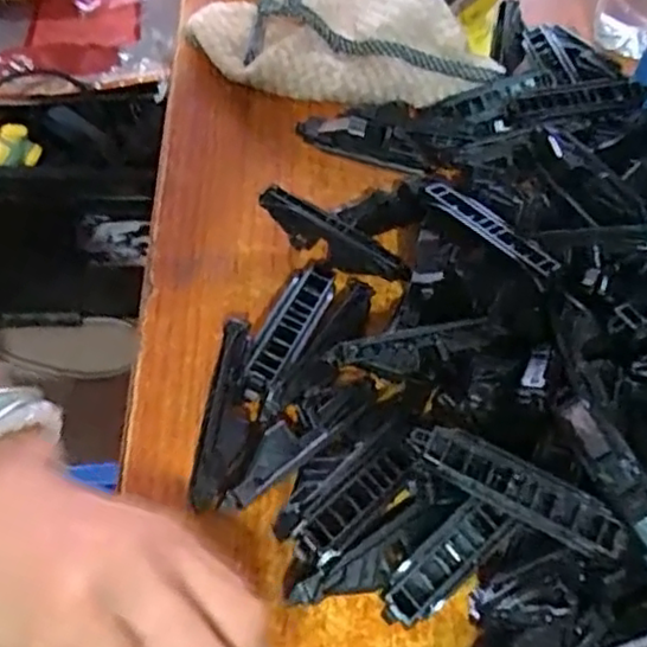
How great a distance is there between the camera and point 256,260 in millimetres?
370

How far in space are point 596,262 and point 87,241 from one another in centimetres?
64.8

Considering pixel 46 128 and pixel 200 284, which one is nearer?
pixel 200 284

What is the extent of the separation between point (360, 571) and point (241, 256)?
156 mm

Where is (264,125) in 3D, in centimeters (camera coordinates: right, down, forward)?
(-3.4, -11.6, 42.1)

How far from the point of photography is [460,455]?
11.46 inches

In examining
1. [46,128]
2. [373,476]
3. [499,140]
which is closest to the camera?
[373,476]

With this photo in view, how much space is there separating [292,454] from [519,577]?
0.095m

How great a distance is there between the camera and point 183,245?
1.202ft

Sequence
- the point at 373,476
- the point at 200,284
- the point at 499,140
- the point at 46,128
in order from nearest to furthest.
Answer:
1. the point at 373,476
2. the point at 200,284
3. the point at 499,140
4. the point at 46,128

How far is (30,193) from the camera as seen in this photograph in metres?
0.755

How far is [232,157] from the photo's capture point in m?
0.404

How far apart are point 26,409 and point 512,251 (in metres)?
0.214

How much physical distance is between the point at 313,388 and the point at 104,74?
533 mm

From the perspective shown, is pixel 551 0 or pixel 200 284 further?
pixel 551 0

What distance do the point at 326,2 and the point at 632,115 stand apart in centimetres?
18.8

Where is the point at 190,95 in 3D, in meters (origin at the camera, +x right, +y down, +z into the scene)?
(-0.079, -0.135, 0.424)

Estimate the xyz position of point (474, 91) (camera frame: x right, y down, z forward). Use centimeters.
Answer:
(8.9, -13.6, 42.2)

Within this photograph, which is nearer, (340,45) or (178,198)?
(178,198)

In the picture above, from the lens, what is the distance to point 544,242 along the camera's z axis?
33.6cm

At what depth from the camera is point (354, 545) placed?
292 mm

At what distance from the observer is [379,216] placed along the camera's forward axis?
0.383 metres

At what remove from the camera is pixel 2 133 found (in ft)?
2.446
